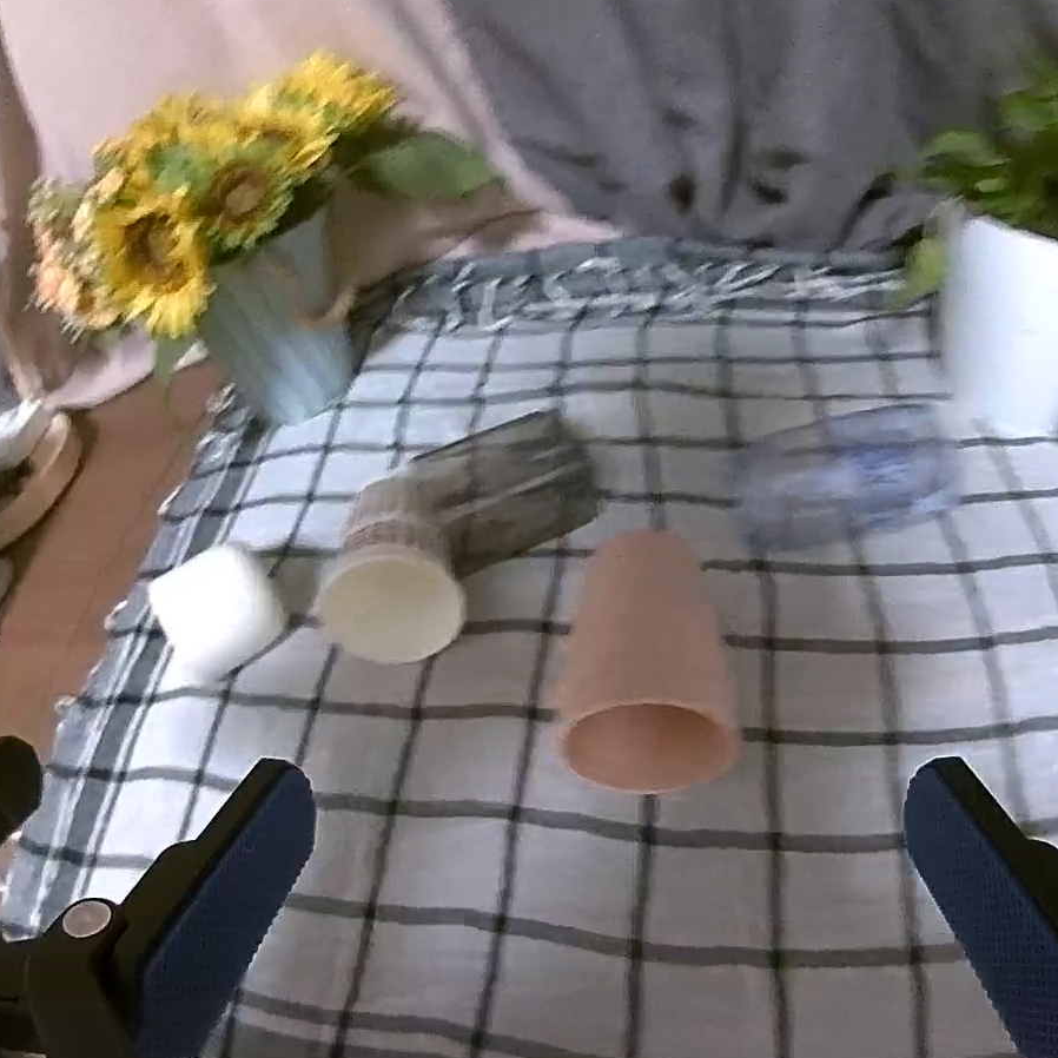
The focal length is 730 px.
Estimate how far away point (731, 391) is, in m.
0.513
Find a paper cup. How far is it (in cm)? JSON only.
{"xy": [397, 589], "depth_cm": 35.6}
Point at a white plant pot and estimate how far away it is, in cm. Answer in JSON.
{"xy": [1031, 324], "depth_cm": 38.8}
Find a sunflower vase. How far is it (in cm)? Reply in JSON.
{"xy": [277, 337], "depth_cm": 48.4}
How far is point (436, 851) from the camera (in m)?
0.310
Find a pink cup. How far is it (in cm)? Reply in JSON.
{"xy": [649, 673], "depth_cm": 28.3}
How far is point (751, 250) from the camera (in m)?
0.579
